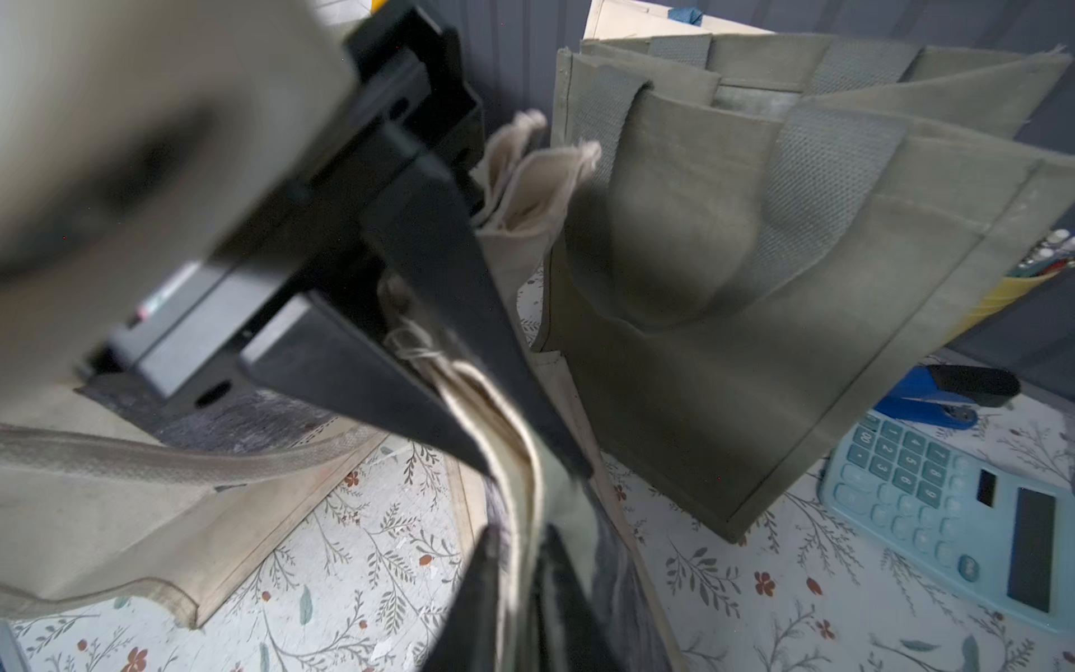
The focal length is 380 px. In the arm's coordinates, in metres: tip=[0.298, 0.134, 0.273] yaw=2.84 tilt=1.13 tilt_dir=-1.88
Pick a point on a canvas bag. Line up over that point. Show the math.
Canvas bag: at (737, 325)
Going straight down, the gripper lands at: (517, 616)
Offset right in the picture ≈ 0.128 m
Offset up in the picture ≈ 0.123 m
Picture right, in the arm's axes = (cos(yaw), sin(yaw)) = (cos(2.84), sin(2.84)) = (-0.955, 0.297)
Picture up, in the arm's axes = (-sin(yaw), cos(yaw)) = (-0.297, -0.955)
Move = offset right · picture right + offset up · picture up = 0.128 · (-0.955, 0.297) + 0.123 · (-0.297, -0.955) = (-0.159, -0.079) m
Goal = tip + move = (0.298, 0.134) + (-0.159, -0.079) = (0.139, 0.055) m
Distance to move = √((-0.159)² + (-0.079)²) = 0.178 m
Already lined up (within 0.02 m)? 0.178 ≥ 0.02, so no
